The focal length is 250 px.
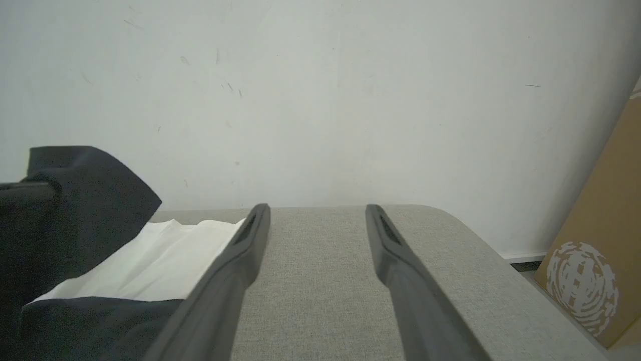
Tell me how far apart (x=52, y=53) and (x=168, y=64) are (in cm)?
22.5

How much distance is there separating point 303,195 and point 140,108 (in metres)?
0.395

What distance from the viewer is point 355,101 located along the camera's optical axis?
518mm

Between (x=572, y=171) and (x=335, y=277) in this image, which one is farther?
(x=572, y=171)

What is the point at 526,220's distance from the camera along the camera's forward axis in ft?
2.215

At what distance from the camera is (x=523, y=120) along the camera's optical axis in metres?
0.548

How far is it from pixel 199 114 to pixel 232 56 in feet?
0.455

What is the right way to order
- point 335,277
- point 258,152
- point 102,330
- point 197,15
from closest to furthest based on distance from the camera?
point 102,330
point 335,277
point 197,15
point 258,152

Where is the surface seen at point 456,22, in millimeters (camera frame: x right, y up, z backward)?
(268, 305, -462)

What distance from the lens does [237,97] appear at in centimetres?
50.2

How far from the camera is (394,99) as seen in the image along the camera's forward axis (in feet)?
1.708

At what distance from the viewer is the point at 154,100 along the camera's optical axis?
49.2cm

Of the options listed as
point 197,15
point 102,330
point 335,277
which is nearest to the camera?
point 102,330

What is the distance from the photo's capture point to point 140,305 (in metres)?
0.219

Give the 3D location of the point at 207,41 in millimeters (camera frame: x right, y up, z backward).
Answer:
(-209, 261, -454)

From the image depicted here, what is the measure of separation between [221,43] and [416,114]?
42.3 centimetres

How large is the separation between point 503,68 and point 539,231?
1.662 ft

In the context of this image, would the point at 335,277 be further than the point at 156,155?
No

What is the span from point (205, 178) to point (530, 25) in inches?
30.11

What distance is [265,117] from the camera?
52.3 cm

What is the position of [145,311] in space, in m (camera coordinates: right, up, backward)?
(-0.153, -0.116, -0.212)

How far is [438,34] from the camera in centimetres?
47.0

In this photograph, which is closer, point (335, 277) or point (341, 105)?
point (335, 277)
